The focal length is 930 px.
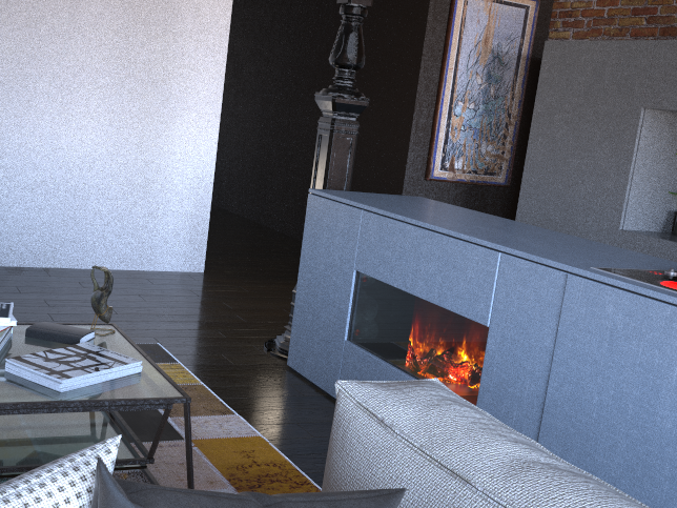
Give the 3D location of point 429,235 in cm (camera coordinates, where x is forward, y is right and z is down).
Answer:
(337, 32, -7)

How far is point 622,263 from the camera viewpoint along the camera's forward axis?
297 cm

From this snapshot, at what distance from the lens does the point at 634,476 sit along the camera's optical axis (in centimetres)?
251

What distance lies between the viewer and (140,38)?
5.81 m

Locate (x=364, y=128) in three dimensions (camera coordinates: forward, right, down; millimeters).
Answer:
(7490, 202, -998)

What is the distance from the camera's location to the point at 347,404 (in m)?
1.91

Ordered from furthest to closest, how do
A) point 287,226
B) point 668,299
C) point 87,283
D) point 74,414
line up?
point 287,226
point 87,283
point 74,414
point 668,299

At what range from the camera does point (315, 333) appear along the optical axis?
4.08 meters

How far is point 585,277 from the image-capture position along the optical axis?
8.91 feet

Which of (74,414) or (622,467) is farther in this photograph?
(74,414)

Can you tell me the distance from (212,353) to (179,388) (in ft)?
6.15

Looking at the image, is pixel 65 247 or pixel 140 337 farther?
pixel 65 247

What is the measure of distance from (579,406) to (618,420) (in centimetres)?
15

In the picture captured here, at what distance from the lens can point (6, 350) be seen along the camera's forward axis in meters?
2.64

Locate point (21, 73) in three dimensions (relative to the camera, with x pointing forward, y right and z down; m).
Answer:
(5.50, -1.90, -1.09)

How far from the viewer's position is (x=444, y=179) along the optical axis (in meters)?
7.07

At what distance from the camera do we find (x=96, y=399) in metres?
2.35

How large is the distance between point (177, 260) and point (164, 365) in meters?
2.23

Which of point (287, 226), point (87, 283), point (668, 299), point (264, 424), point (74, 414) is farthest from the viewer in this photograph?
point (287, 226)

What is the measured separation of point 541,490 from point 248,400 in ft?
7.84

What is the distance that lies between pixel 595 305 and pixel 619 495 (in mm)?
1189

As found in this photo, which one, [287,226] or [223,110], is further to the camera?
[223,110]

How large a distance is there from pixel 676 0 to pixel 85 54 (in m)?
3.83
